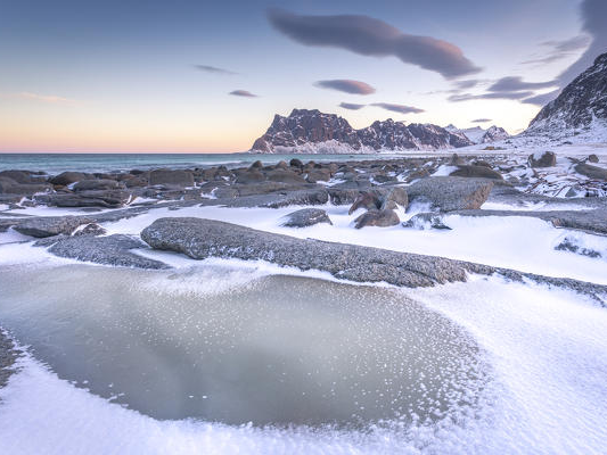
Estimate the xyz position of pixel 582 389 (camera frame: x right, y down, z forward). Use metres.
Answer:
(1.76, 1.02, 2.05)

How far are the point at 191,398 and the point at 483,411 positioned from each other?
1.72 metres

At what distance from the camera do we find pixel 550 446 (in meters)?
1.62

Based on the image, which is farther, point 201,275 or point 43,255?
point 43,255

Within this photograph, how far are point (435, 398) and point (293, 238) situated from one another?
3433 millimetres

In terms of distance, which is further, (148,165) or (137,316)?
(148,165)

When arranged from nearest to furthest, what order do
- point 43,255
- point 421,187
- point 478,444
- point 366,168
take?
point 478,444, point 43,255, point 421,187, point 366,168

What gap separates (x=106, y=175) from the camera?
2161 centimetres

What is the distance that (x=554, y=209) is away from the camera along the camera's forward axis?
7473mm

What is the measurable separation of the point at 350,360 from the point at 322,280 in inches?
61.2

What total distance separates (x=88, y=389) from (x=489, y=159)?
44.1m

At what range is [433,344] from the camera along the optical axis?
2.60m

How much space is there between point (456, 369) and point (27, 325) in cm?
361

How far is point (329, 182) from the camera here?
19.0 metres

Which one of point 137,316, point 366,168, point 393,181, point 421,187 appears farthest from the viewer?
point 366,168

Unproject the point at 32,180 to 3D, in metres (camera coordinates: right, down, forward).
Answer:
(-14.05, -2.45, 17.25)

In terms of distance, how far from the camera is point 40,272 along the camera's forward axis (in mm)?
4434

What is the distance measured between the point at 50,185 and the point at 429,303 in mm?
17138

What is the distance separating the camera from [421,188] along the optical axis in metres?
8.56

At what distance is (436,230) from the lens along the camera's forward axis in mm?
6305

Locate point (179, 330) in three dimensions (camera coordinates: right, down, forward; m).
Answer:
(-1.08, 0.90, 2.89)

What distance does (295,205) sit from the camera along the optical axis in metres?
9.42

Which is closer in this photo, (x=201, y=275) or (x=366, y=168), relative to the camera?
(x=201, y=275)
